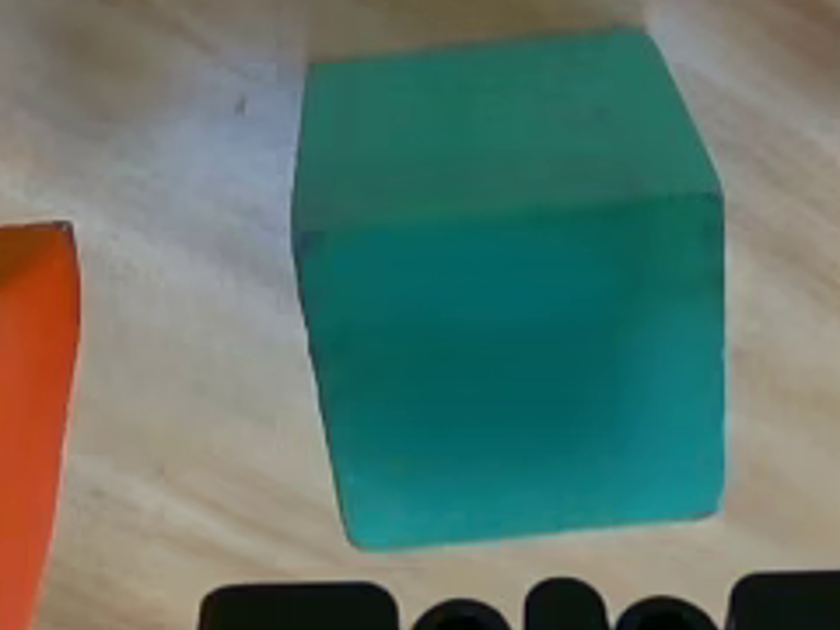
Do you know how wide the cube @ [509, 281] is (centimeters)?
3.9
